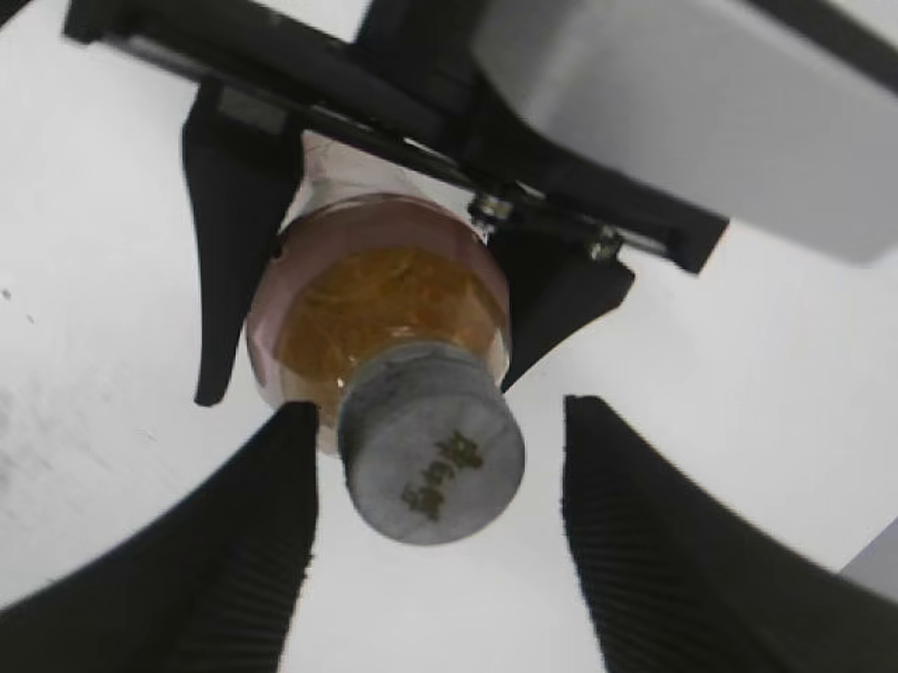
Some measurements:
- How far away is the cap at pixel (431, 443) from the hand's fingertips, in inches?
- 0.7 inches
